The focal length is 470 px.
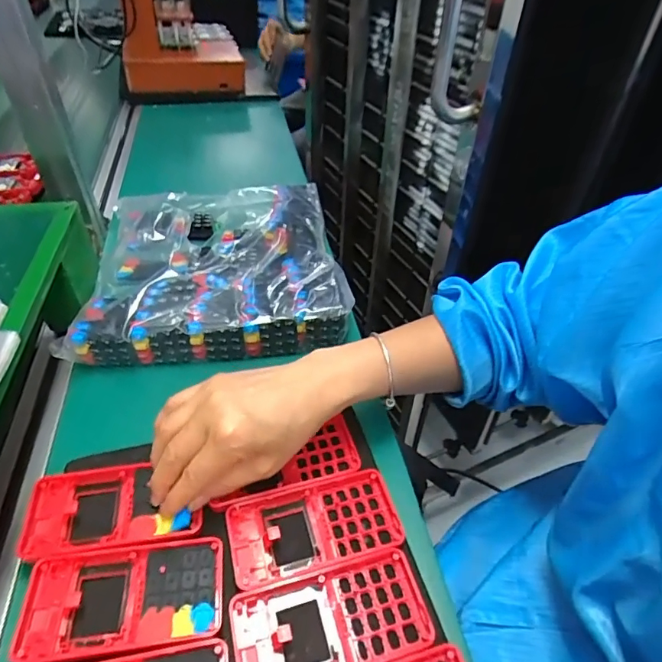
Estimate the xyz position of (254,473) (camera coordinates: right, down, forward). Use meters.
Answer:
(-0.055, 0.103, 0.338)

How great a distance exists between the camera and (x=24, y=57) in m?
0.478

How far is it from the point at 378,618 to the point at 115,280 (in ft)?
1.528

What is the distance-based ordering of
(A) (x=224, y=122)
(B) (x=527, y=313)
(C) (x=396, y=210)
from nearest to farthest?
(B) (x=527, y=313)
(C) (x=396, y=210)
(A) (x=224, y=122)

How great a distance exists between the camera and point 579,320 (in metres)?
0.323

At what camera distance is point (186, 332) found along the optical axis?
46.1 cm

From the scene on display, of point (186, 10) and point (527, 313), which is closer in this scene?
point (527, 313)

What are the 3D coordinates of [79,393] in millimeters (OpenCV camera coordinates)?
(-248, 62, 464)

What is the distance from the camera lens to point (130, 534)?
338mm

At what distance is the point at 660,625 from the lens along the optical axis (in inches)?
10.42

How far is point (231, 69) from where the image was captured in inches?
44.80

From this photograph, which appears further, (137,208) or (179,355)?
(137,208)

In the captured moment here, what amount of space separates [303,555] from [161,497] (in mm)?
112

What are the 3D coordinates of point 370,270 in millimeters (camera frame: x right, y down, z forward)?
(74, -113, 886)

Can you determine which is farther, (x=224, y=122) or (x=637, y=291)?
(x=224, y=122)

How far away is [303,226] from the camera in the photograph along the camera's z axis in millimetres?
599

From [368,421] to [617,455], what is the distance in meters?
0.215

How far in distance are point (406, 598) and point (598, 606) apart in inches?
4.84

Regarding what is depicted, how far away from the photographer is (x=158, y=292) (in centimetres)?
51.8

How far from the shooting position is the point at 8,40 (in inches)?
18.26

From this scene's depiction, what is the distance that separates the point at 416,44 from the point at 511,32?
18.9cm

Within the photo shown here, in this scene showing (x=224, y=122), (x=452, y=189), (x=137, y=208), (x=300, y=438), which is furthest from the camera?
(x=224, y=122)

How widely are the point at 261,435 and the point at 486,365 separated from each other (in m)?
0.211
